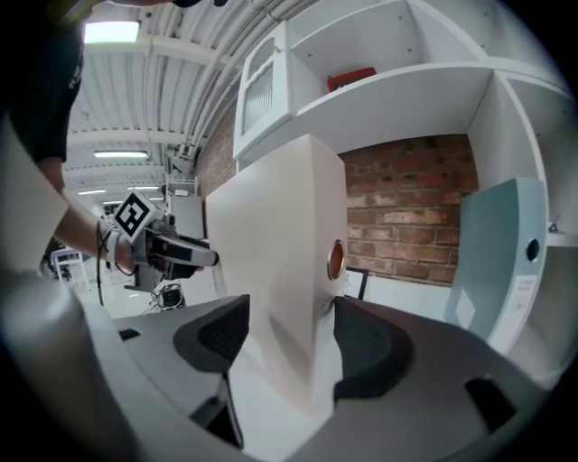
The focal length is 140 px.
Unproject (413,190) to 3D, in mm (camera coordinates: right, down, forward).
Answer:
(389, -127, 343)

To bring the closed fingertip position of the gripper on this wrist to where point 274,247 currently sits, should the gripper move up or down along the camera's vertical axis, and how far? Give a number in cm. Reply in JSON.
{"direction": "up", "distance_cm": 4.1}

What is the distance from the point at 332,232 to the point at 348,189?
486mm

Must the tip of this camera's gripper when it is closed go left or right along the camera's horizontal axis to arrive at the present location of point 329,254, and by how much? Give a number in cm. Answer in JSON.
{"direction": "right", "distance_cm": 3.1}

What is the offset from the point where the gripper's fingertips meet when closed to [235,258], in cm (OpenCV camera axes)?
(-4.7, -2.6, 1.9)

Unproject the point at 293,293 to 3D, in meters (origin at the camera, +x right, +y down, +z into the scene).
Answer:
(0.002, 0.042, 0.085)

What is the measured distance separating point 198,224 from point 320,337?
249.5cm

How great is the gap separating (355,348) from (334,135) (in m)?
0.444

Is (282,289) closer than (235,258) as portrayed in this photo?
Yes

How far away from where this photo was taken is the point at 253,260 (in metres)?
0.109

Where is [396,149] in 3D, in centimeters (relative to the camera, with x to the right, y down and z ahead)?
(35.6, -27.7, 35.8)

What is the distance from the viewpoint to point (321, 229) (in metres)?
0.079

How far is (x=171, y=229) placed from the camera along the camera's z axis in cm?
20.9

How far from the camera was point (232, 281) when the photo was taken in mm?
131

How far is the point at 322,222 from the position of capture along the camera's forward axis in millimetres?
80

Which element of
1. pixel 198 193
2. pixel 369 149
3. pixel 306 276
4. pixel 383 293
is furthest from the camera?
pixel 198 193

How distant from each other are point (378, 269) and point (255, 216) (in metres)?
0.506

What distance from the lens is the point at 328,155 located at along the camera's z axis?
3.38 inches

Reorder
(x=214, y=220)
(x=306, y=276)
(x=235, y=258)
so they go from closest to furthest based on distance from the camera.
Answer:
(x=306, y=276) < (x=235, y=258) < (x=214, y=220)

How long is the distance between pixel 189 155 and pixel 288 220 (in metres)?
3.718

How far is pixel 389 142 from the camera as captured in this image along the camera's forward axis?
1.205 feet

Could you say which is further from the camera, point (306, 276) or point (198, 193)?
point (198, 193)

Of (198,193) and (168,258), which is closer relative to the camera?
(168,258)

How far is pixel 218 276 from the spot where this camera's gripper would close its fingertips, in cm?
10.7

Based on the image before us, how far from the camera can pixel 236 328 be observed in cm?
6.9

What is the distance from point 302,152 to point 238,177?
7.0 cm

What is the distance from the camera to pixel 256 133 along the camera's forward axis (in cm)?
33.9
